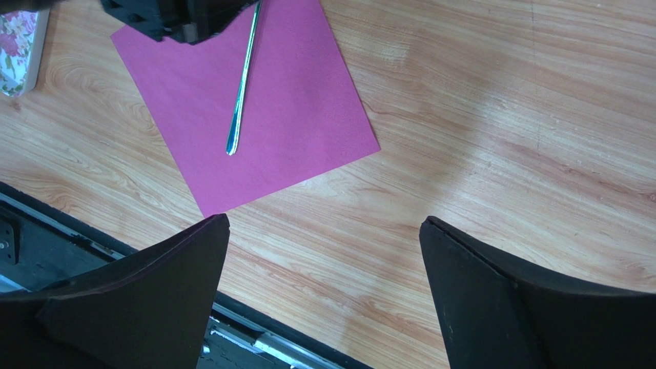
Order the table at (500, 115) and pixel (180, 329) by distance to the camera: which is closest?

Pretty sure it's pixel (180, 329).

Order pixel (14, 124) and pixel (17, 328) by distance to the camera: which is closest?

Pretty sure it's pixel (17, 328).

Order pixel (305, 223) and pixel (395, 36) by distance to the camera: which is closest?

Pretty sure it's pixel (395, 36).

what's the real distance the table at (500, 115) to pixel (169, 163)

They're about 311 mm apart.

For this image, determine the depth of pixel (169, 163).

Maybe 345 mm.

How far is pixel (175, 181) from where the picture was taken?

About 350 mm.

